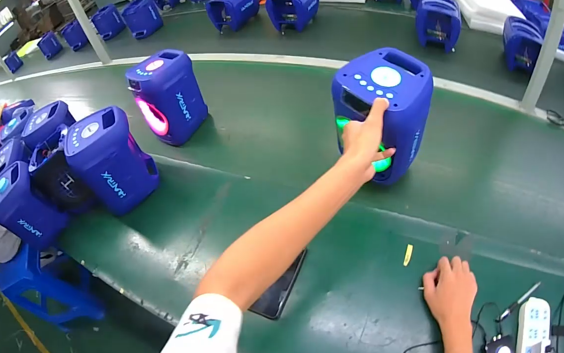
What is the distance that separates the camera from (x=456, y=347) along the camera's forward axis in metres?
0.38

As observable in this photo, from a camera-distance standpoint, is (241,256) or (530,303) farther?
(530,303)

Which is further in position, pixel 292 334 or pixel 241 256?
pixel 292 334

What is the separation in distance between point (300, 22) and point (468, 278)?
3.724 ft

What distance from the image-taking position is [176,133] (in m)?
0.85

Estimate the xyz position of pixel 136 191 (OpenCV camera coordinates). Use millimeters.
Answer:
(-386, 34, 741)

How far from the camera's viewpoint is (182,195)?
76.9 cm

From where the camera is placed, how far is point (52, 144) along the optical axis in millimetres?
709

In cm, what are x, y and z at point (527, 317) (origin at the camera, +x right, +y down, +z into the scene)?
(48.9, 26.5, 40.1)

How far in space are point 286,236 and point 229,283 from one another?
0.10m

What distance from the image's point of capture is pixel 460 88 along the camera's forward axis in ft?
2.77

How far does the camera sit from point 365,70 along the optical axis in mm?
522

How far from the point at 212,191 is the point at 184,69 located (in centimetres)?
36.1

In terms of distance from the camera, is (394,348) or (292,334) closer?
(394,348)

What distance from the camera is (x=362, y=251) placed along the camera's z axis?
590mm

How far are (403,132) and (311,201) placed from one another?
232mm

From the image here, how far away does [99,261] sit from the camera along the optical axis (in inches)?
27.28

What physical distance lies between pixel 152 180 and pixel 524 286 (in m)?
0.97

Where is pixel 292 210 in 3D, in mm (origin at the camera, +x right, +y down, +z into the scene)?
(15, 45, 408)

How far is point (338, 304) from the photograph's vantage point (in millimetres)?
539

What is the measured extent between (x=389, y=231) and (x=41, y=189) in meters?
1.00
